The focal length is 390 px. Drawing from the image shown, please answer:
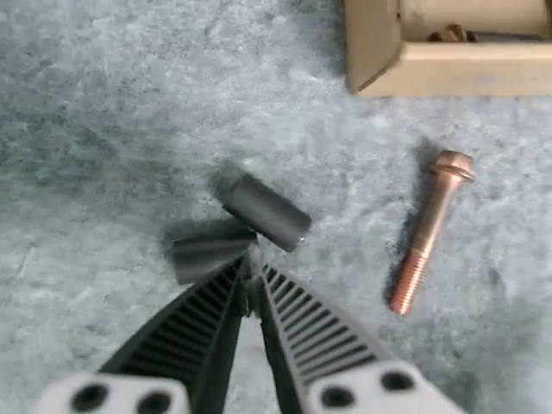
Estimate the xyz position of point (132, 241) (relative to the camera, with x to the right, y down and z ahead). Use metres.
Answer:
(-0.059, 0.014, 0.160)

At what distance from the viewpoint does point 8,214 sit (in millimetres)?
154

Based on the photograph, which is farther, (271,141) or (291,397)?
(271,141)

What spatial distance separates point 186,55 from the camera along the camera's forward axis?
0.531 feet

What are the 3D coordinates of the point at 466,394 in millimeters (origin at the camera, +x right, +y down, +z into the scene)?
(86, 85, 177)

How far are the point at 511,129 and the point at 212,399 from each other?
0.171 metres

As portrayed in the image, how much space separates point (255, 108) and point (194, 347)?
106 mm

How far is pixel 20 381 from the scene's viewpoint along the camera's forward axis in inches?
6.12

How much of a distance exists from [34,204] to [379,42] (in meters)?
0.144

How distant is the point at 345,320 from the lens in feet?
0.316

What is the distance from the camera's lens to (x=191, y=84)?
0.162 m

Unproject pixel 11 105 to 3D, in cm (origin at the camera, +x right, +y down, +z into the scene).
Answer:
(-10.5, -4.0, 15.4)

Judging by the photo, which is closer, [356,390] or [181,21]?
[356,390]

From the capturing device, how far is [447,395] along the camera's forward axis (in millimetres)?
176

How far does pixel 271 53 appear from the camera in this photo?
0.166 metres

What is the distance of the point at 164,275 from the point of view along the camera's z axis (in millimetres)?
161

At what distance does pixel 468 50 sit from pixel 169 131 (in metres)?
0.113

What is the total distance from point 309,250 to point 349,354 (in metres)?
0.085

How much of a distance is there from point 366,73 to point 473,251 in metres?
0.094

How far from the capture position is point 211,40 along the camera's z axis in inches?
6.42

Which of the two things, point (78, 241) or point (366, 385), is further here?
point (78, 241)
